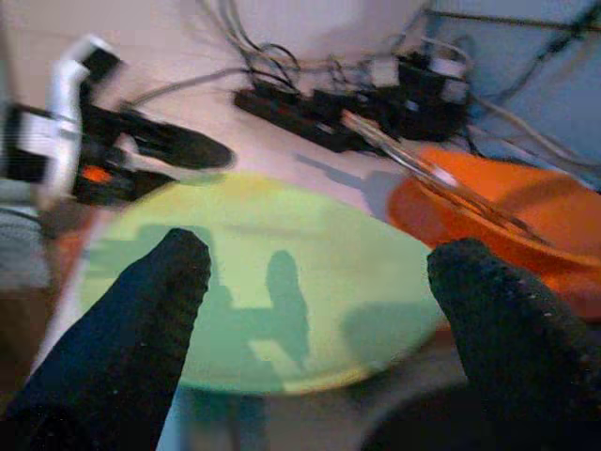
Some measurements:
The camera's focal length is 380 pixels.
Tell me how far into the scene pixel <382, 44> sits, measured from the camera.
A. 73.4 cm
B. 39.0 cm
A
How far away does pixel <186, 113> sit from the point where this was shot?
A. 25.8 cm
B. 56.1 cm
B
Does the camera see pixel <151, 40> from a shorter distance than pixel <134, 438>?
A. No
B. Yes
A
From this vantage point, how far off is pixel <105, 299>?
A. 7.1 cm
B. 2.9 cm
C. 4.6 cm
A
How far away does pixel <501, 120> sit from the point where this was shot?
A. 56.7 cm
B. 94.1 cm
C. 34.1 cm
A
How far is pixel <232, 237> to pixel <134, 438>?
A. 44.2 cm
B. 10.1 cm
C. 4.8 cm
D. 21.1 cm
D
please estimate depth for pixel <232, 237>
A. 5.9 cm
B. 12.6 cm
C. 58.1 cm
D. 27.1 cm
D
